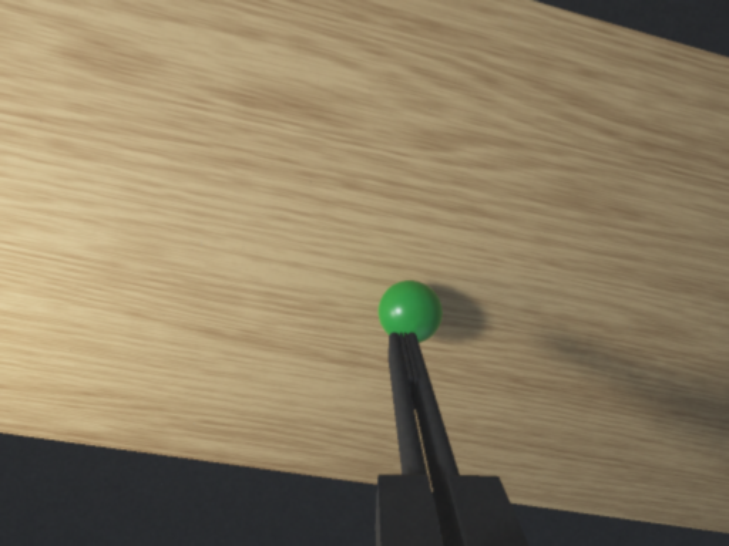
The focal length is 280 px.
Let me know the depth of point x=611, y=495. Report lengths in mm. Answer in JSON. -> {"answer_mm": 436}
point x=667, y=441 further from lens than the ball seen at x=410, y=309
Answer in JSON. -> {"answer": true}
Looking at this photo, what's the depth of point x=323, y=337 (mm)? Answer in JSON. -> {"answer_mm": 341}
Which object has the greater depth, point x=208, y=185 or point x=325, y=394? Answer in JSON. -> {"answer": "point x=325, y=394"}
